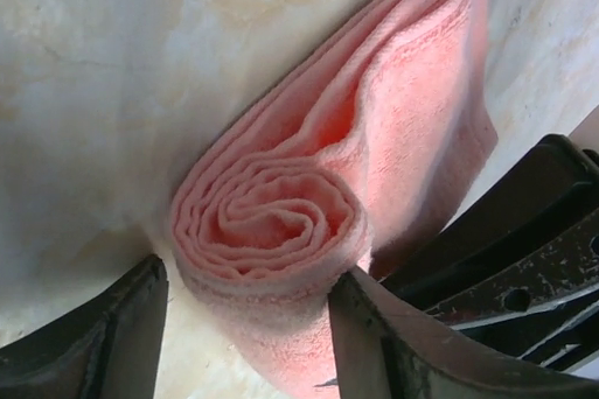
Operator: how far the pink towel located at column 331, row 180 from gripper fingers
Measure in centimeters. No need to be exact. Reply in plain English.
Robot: Something like 4cm.
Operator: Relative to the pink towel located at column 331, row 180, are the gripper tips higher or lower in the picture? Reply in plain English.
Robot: In the picture, the gripper tips appear lower than the pink towel located at column 331, row 180.
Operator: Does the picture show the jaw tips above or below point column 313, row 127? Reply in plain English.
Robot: The jaw tips appear below point column 313, row 127 in the picture.
